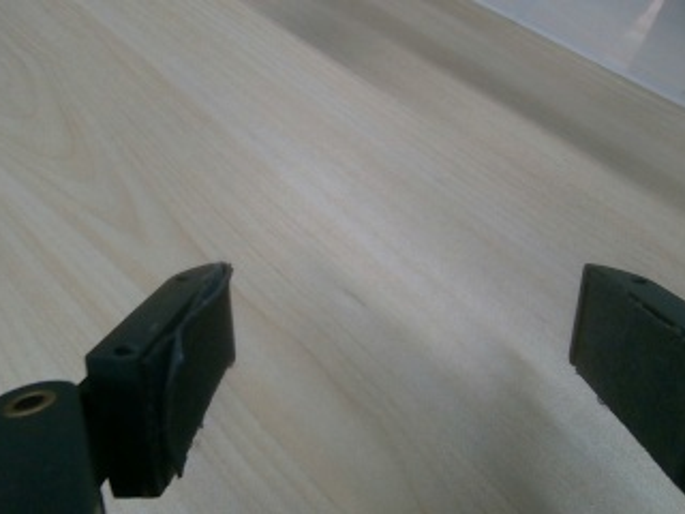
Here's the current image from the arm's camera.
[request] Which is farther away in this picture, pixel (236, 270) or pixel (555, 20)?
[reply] Pixel (555, 20)
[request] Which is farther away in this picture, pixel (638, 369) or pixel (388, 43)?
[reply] Pixel (388, 43)
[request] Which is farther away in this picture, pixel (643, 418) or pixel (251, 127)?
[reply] Pixel (251, 127)
